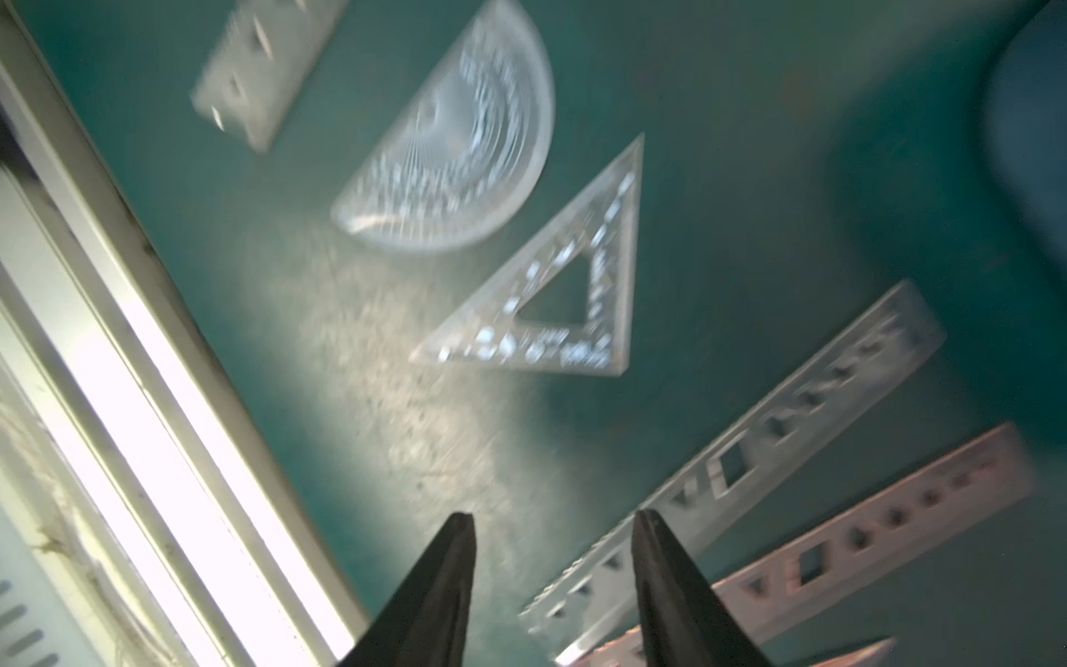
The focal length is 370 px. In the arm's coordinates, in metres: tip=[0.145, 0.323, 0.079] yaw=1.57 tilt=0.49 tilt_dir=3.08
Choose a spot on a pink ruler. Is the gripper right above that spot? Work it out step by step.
Pink ruler: pixel (837, 543)
Going straight down, the gripper lands at: (545, 456)
Offset right in the picture ≈ 0.134 m
Offset up in the picture ≈ -0.038 m
Picture right, in the arm's axes = (cos(yaw), sin(yaw)) = (cos(1.57), sin(1.57)) = (0.001, 1.000)
Picture up, in the arm's axes = (-sin(yaw), cos(yaw)) = (-1.000, 0.001)
Move = offset right · picture right + offset up · picture up = 0.134 · (0.001, 1.000) + (-0.038) · (-1.000, 0.001) = (0.038, 0.134) m
New position = tip + move = (0.145, 0.323) + (0.038, 0.134) = (0.183, 0.457) m
Length of the move = √(0.038² + 0.134²) = 0.139 m
Lined up (within 0.02 m)? 0.139 ≥ 0.02, so no
